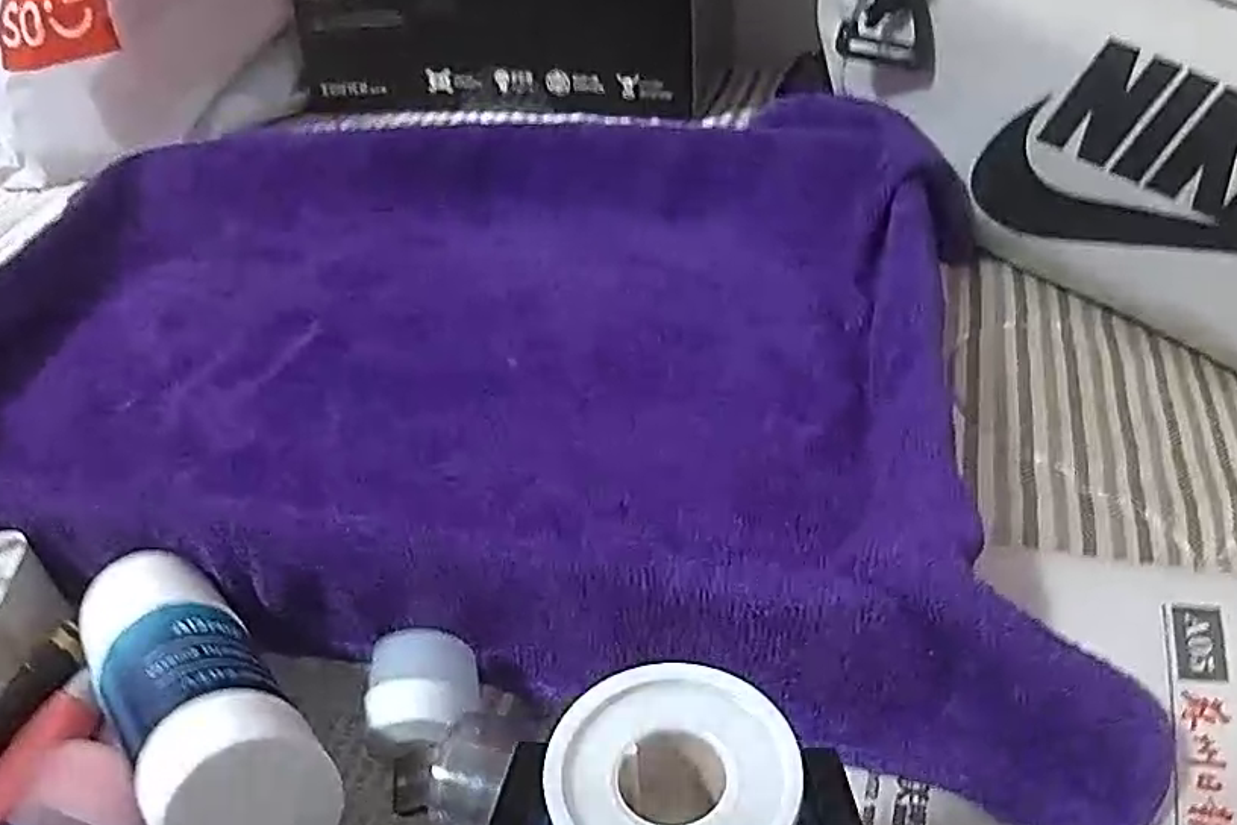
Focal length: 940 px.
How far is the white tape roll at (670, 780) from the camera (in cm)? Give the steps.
Real span ≈ 2.7 cm
Edges: (549, 815), (798, 815)
Span in the image = 798 − 549 = 249 px
Depth = focal length × real span ÷ span in the image = 940 × 2.7 ÷ 249 = 10.2 cm
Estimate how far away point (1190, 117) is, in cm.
22.5
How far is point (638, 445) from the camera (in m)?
0.243
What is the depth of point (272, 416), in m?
0.257
